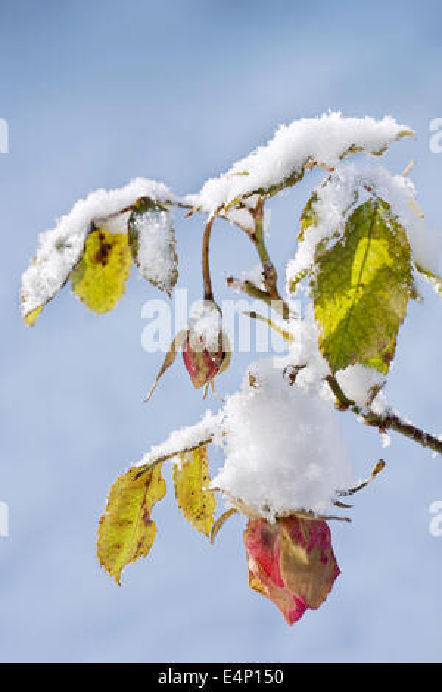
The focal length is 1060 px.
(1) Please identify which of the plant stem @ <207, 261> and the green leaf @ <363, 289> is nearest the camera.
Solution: The green leaf.
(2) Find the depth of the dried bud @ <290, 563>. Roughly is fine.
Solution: 295 mm.
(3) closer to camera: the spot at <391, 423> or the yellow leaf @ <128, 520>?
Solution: The spot at <391, 423>.
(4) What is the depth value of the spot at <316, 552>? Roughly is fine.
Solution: 295 mm.
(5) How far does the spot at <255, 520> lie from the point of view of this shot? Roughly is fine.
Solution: 303 mm.
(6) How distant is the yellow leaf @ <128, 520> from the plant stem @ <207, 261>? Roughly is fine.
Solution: 87 mm.
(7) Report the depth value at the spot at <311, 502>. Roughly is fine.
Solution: 296 mm.
